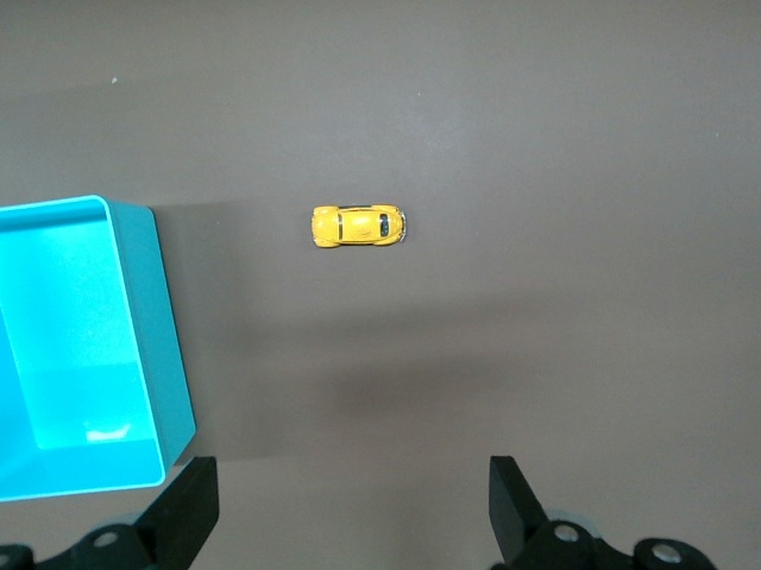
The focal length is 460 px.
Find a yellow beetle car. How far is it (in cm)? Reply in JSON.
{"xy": [378, 225], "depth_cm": 52.0}
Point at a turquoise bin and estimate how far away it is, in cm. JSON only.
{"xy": [96, 412], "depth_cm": 60.6}
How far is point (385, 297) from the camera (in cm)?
56.7
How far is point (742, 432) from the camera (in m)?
0.581
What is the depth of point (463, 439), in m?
0.595
